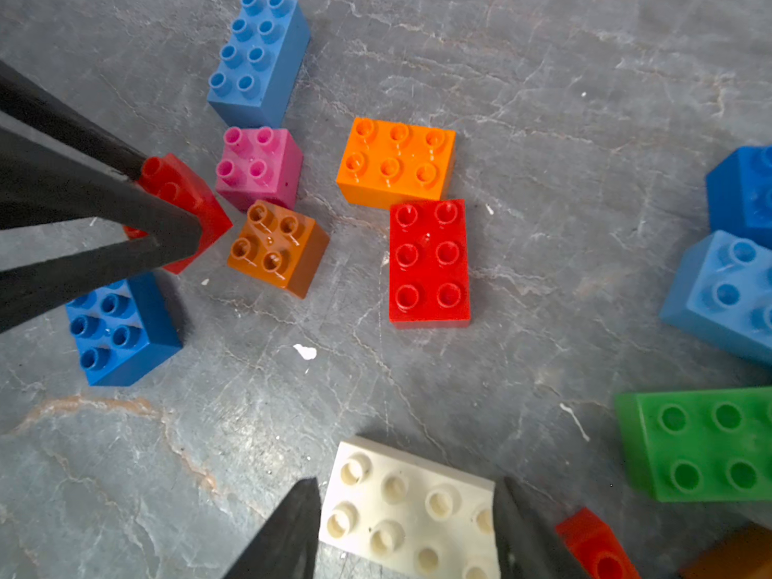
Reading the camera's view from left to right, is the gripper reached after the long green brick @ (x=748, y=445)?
no

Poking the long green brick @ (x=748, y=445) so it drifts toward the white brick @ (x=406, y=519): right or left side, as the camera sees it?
right

